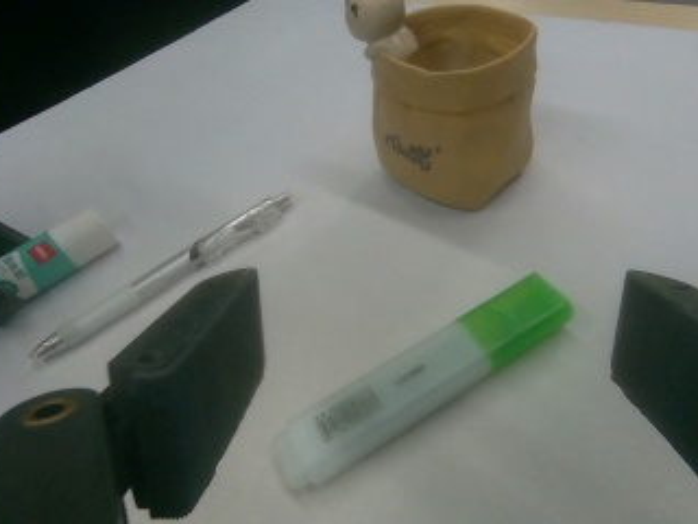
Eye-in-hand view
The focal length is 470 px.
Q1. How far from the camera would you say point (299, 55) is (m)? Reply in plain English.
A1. Relative to the camera, point (299, 55) sits at a depth of 0.422 m.

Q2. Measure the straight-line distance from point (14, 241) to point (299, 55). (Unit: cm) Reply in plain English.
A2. Measured point to point, point (14, 241) and point (299, 55) are 26.4 cm apart.

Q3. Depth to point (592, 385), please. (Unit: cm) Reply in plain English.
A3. The z-distance from the camera to point (592, 385) is 16.7 cm.

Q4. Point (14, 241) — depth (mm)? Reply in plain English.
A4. From the viewpoint of this photo, point (14, 241) is 278 mm away.

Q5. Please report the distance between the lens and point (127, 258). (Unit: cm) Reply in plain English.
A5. The depth of point (127, 258) is 28.0 cm.

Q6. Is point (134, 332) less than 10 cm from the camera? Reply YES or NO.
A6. NO.

